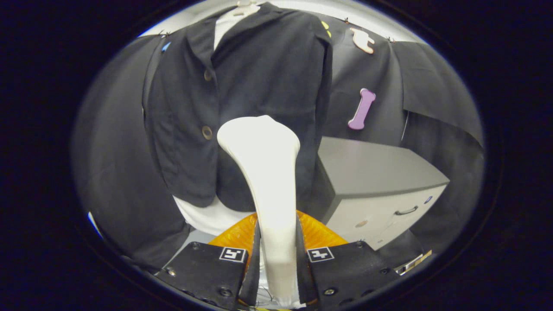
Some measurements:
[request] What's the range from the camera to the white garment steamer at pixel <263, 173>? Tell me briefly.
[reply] About 12.7cm from the camera.
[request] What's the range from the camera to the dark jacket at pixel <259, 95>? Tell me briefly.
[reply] About 20.7cm from the camera.
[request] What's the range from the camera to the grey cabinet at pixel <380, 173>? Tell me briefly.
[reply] About 25.4cm from the camera.
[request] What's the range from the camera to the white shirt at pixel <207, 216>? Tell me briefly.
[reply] About 30.1cm from the camera.
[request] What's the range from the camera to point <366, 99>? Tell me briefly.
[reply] About 63.7cm from the camera.
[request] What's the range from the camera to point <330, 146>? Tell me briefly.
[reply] About 37.3cm from the camera.
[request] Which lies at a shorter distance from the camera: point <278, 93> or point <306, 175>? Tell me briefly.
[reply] Point <278, 93> is closer.
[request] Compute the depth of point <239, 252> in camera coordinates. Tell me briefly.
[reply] Roughly 6.2cm from the viewpoint.
